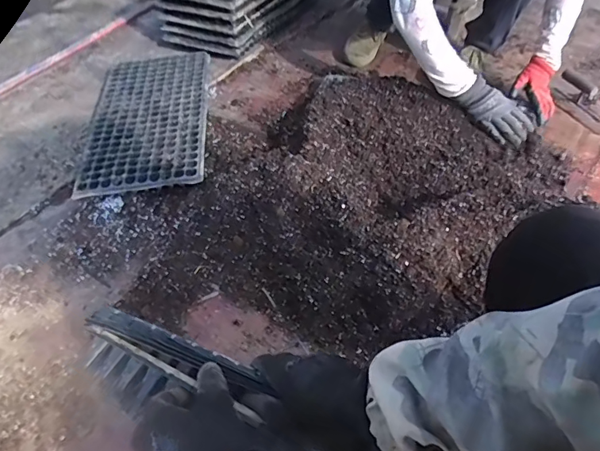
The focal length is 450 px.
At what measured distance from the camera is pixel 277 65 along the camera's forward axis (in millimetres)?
1312

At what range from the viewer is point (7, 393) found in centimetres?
71.1

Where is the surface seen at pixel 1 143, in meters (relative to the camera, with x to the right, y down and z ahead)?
(-0.773, -0.212, 1.153)

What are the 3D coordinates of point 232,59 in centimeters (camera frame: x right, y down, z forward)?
(-20.0, -49.0, 131.5)

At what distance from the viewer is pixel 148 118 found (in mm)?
1090

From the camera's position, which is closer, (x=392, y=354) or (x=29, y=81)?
(x=392, y=354)

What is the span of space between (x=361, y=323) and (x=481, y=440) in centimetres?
43.0

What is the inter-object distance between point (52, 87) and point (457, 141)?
1159 millimetres

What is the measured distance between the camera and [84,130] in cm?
112.0

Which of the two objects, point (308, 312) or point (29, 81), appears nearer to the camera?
point (308, 312)

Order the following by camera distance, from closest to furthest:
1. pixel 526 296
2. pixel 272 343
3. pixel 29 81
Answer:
pixel 526 296
pixel 272 343
pixel 29 81

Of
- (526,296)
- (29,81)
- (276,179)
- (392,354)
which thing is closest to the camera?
(392,354)

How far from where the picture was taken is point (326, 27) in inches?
59.39

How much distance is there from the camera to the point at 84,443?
0.660m

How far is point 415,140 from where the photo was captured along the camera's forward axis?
0.955 m

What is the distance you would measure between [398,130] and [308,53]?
0.549m

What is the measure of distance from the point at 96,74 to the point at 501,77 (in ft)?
3.935

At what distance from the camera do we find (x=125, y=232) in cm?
91.5

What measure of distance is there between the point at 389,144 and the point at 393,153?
0.071ft

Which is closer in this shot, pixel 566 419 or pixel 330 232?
pixel 566 419

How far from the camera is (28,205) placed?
97.6 cm

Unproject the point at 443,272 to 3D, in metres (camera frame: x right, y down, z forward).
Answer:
(0.242, 0.079, 0.753)

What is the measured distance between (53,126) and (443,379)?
119.9cm
